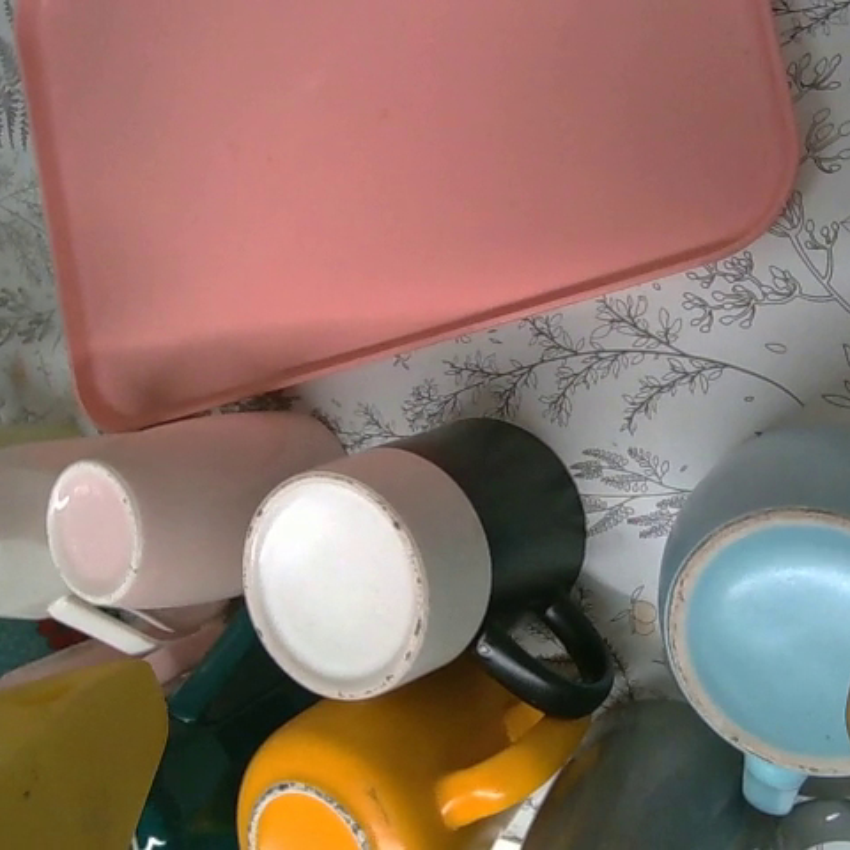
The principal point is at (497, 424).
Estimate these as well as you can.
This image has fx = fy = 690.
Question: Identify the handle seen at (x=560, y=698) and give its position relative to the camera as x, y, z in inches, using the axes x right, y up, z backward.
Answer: 0.8, -3.4, -8.6

